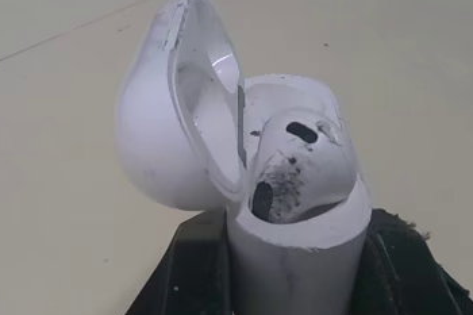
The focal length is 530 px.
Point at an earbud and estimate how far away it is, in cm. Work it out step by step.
Pixel: (304, 166)
Opposite edges: (252, 166), (357, 166)
Span in pixels = 357 - 252 = 105 px
Real span ≈ 1.5 cm
Distance = focal length × real span / span in pixels = 530 × 1.5 / 105 = 7.6 cm
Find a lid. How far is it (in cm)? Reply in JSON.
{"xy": [206, 100], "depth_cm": 8.0}
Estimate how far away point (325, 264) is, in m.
0.07
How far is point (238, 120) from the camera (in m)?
0.08
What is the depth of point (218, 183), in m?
0.07
